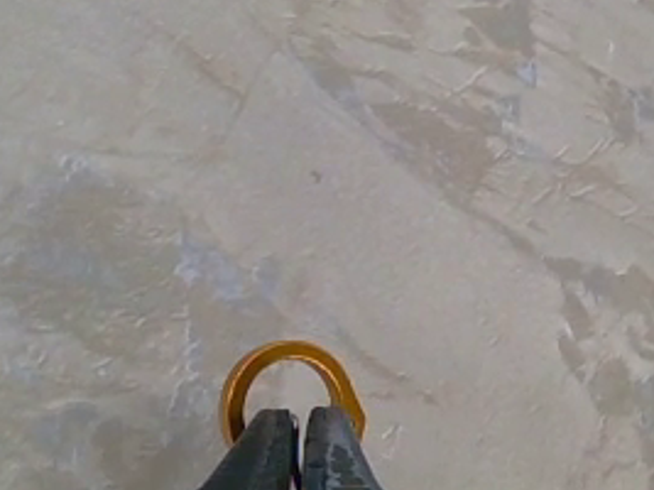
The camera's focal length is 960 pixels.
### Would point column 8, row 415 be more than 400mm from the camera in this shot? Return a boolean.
false

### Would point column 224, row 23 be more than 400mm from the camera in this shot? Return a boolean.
false

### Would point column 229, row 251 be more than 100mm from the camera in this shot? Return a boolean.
true

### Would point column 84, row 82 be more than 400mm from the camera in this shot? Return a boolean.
false

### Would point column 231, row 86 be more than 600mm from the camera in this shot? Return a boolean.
false

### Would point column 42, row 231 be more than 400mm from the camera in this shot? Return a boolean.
false

